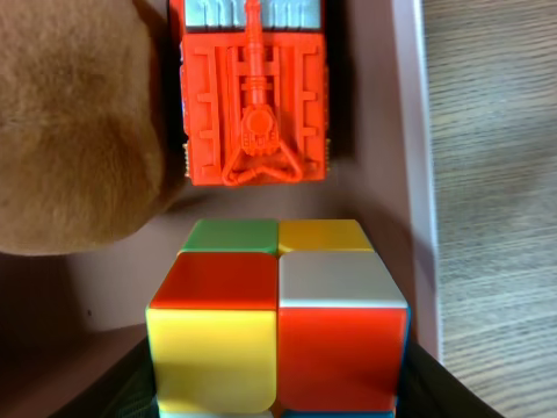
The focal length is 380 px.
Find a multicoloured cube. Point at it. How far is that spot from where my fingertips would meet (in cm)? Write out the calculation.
Where the fingertips would meet: pixel (277, 343), depth ≈ 9.5 cm
Multicoloured cube: pixel (279, 309), depth ≈ 7.1 cm
Forward = object depth - fingertip depth = 7.1 - 9.5 = -2.4 cm
Right of the fingertips ≈ 0.1 cm
Down from the fingertips ≈ -1.5 cm
Total distance = √(forward² + right² + down²) = √((-2.4)² + 0.1² + (-1.5)²) = 2.8 cm
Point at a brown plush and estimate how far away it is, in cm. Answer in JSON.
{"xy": [40, 179], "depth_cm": 10.1}
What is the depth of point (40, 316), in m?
0.191
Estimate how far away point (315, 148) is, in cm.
12.3
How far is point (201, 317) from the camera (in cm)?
7.1
